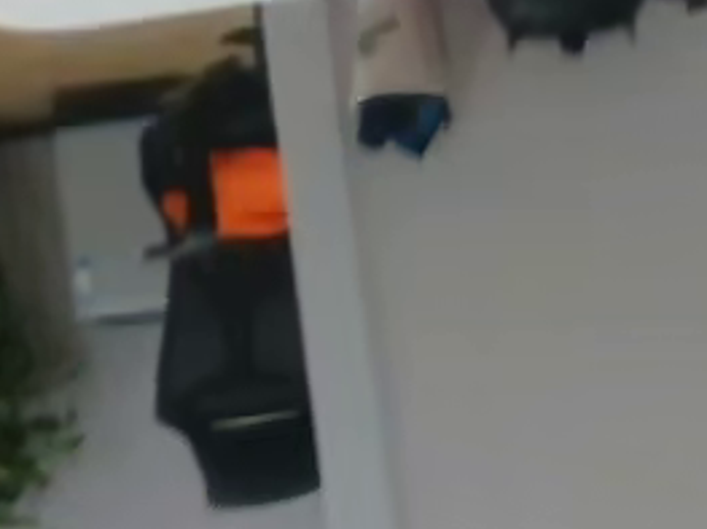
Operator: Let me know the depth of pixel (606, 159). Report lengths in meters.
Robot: 1.420 m from the camera.
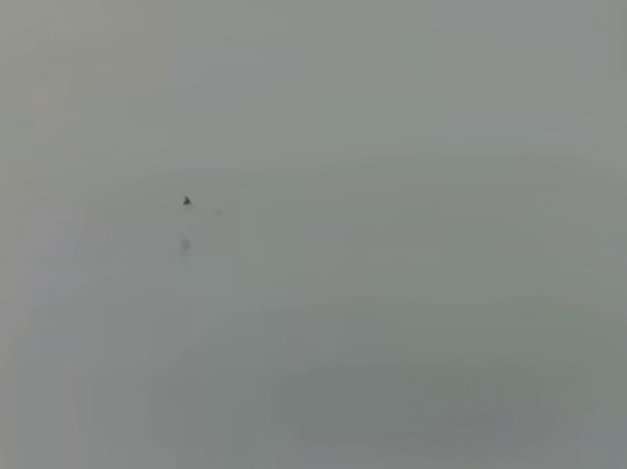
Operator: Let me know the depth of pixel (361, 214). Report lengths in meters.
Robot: 0.545 m from the camera.
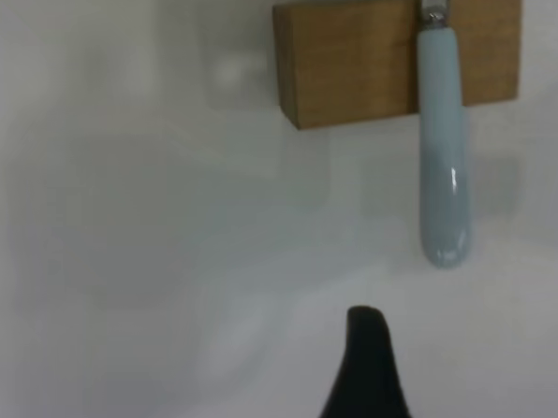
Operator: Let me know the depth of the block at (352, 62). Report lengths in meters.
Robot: 0.153 m from the camera.
